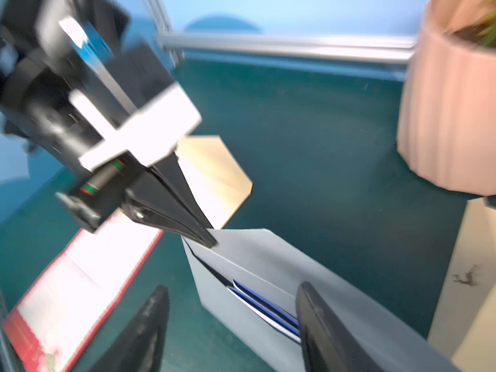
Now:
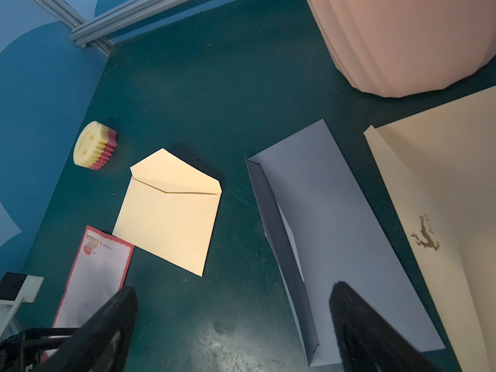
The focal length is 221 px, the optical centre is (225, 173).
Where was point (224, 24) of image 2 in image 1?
[298, 83]
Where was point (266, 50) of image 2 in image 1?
[334, 116]
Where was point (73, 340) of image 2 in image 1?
on the gripper
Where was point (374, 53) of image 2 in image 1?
[450, 149]
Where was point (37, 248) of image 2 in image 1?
[41, 200]
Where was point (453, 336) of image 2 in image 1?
out of view
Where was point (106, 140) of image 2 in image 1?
hidden
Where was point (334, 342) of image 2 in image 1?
on the gripper
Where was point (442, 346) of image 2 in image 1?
out of view
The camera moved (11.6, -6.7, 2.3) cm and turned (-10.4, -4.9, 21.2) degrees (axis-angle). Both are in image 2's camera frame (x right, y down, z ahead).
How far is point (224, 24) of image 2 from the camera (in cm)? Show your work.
Same point in image 1: (298, 83)
Lens distortion: small, but non-square pixels can throw off triangulation
Depth by eye: about 43.2 cm
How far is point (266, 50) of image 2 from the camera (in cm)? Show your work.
Same point in image 1: (334, 116)
Lens distortion: small, but non-square pixels can throw off triangulation
Depth by eye: about 35.6 cm
